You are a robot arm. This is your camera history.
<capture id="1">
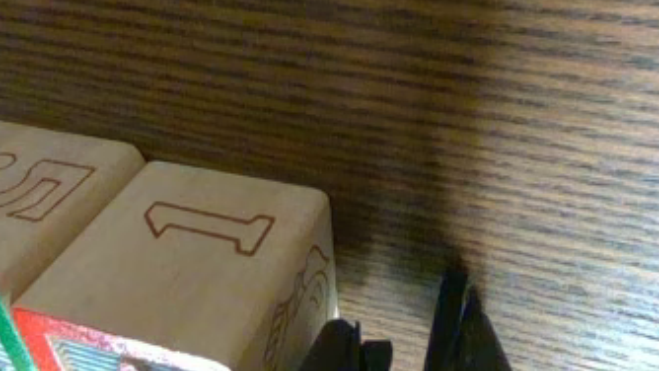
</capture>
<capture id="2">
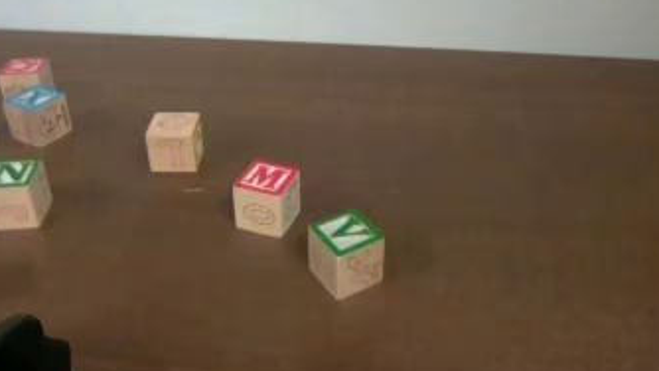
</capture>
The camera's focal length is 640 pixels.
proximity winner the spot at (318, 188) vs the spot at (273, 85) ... spot at (318, 188)
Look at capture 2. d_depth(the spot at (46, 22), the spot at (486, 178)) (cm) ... 20.2
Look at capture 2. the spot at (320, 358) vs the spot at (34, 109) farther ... spot at (34, 109)
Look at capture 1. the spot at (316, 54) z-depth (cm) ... 8.0
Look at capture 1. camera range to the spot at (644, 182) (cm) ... 7.5
